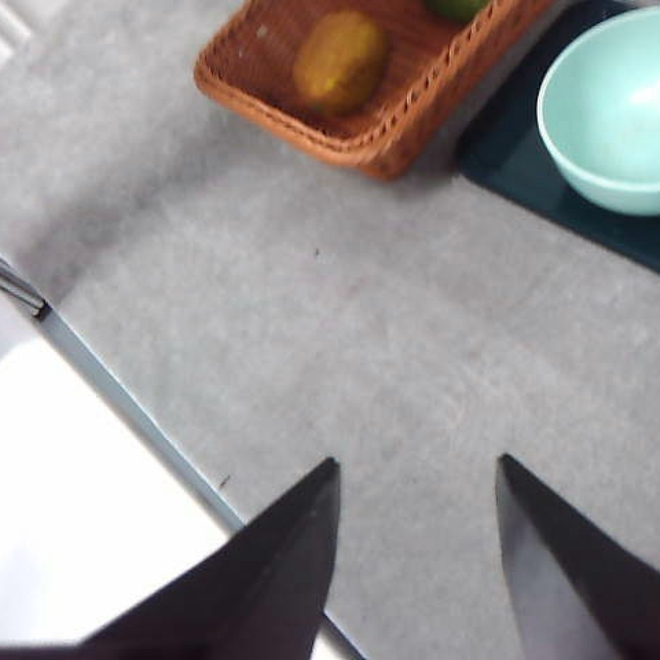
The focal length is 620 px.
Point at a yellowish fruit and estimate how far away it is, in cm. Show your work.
Position in the image: (338, 61)
Opposite edges: (305, 41), (376, 86)
Span in the image = sqrt((376 - 305)**2 + (86 - 41)**2) = 84 px
Physical span ~ 5.5 cm
Depth = focal length * physical span / span in the image = 620 * 5.5 / 84 = 40.6 cm
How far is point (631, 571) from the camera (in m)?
0.080
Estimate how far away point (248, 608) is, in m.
0.074
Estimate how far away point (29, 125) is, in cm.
58.7
